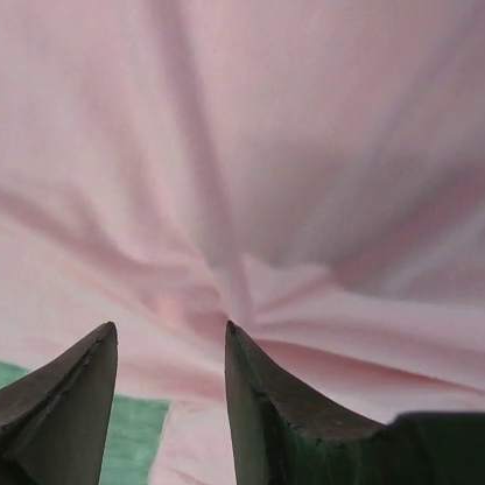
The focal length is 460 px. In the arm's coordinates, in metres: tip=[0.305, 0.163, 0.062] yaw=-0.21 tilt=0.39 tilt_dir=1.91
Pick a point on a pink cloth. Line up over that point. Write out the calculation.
Pink cloth: pixel (314, 171)
Going straight down, the gripper lands at: (196, 267)
Offset right in the picture ≈ 0.041 m
Offset up in the picture ≈ 0.042 m
Picture right, in the arm's axes = (cos(yaw), sin(yaw)) = (cos(-0.21), sin(-0.21)) = (0.978, -0.208)
Picture up, in the arm's axes = (-sin(yaw), cos(yaw)) = (0.208, 0.978)
Move = offset right * picture right + offset up * picture up = 0.041 * (0.978, -0.208) + 0.042 * (0.208, 0.978) = (0.049, 0.033) m
Goal = tip + move = (0.305, 0.163) + (0.049, 0.033) = (0.354, 0.196) m
Distance to move = sqrt(0.049^2 + 0.033^2) = 0.059 m
Lined up already (within 0.02 m)? 0.059 >= 0.02, so no
